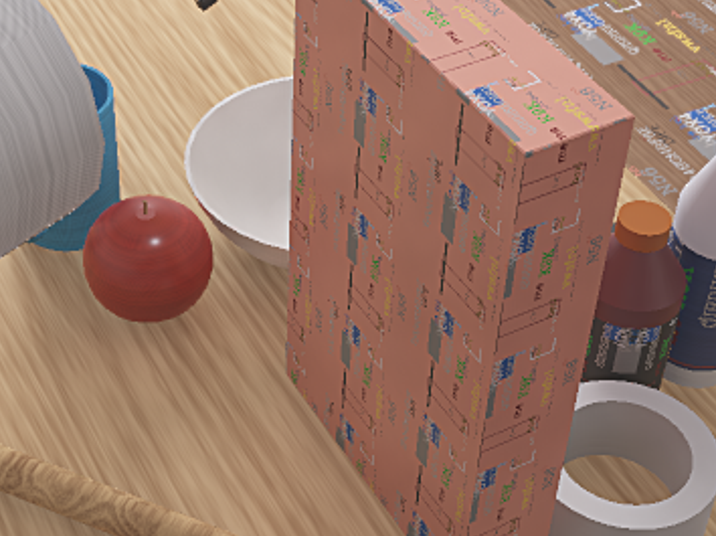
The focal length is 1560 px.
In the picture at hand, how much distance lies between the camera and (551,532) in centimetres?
87.7

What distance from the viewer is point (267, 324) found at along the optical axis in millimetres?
1011

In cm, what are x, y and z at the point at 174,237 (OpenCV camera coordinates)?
(-11.4, -1.9, 96.3)

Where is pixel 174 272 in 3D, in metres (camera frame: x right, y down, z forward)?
(-0.113, 0.003, 0.960)

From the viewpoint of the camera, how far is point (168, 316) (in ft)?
3.223

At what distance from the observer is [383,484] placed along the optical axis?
89.7 cm

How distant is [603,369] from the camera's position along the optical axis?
930 millimetres

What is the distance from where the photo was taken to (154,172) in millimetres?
1119

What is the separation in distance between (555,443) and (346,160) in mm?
180

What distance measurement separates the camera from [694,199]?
913 mm

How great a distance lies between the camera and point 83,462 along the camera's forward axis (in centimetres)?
91.9

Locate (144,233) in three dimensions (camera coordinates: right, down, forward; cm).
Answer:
(-13.2, -2.1, 95.8)

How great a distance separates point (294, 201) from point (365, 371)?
10.3 centimetres

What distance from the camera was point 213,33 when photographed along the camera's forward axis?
4.106ft
